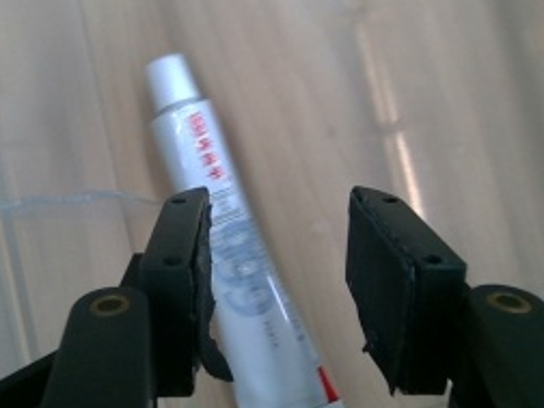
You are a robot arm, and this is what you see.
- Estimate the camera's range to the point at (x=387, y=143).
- 0.173 m
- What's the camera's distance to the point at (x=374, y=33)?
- 0.173 m
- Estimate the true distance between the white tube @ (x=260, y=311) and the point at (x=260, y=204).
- 0.038 m
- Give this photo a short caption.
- Robot gripper poised over a tube
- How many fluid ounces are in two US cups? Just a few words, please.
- 16 fluid ounces
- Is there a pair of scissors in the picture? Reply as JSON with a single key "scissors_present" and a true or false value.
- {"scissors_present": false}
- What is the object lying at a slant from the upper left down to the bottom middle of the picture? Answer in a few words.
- A white tube with a cap
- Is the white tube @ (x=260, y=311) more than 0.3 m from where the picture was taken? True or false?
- false
